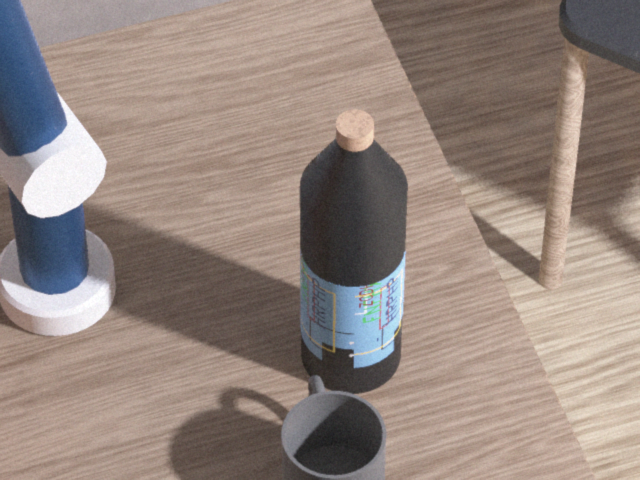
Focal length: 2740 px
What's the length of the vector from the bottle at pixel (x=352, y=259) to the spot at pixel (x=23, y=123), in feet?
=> My estimate is 1 foot.
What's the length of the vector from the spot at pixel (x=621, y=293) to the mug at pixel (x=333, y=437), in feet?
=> My estimate is 3 feet.
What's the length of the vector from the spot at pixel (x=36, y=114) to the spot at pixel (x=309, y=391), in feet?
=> My estimate is 1 foot.
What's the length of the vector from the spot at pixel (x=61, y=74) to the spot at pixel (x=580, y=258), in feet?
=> My estimate is 3 feet.
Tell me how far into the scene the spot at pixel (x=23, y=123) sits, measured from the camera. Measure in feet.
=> Approximately 7 feet.
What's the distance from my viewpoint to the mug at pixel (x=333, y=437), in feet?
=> I'd estimate 8 feet.
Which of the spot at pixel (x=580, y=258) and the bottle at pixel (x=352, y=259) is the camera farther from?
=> The spot at pixel (x=580, y=258) lies farther out.
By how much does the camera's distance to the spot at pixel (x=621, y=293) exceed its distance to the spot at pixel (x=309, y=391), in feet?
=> About 3 feet.
